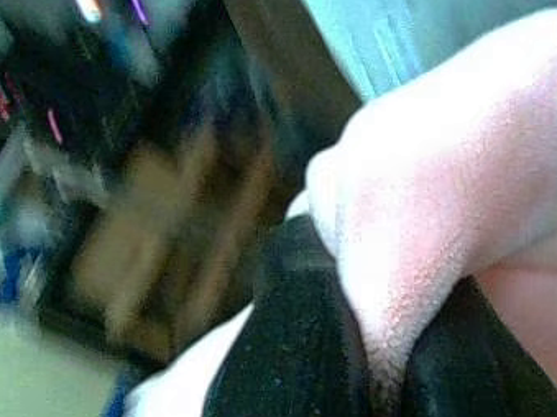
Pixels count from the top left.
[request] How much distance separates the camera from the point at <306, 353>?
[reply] The depth is 64 millimetres.
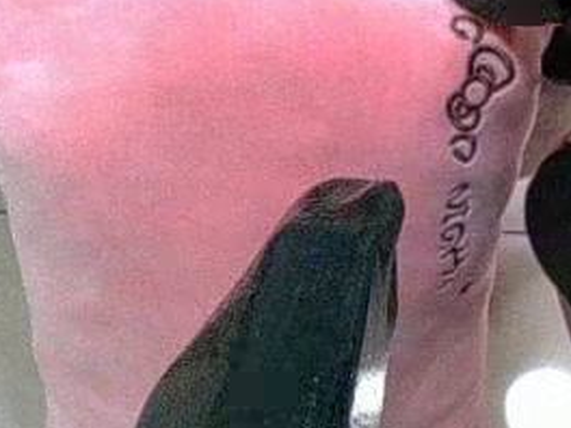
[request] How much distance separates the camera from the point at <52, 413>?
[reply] The depth is 491 millimetres.
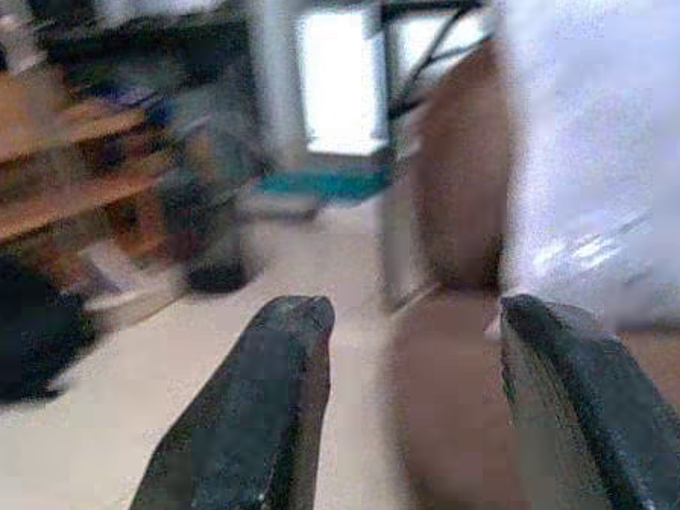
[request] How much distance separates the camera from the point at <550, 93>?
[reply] The depth is 644 millimetres.
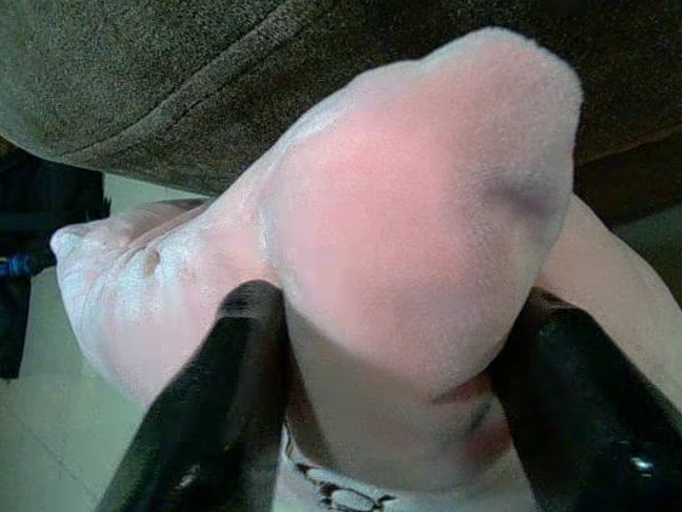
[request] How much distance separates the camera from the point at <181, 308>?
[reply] The depth is 131 millimetres.
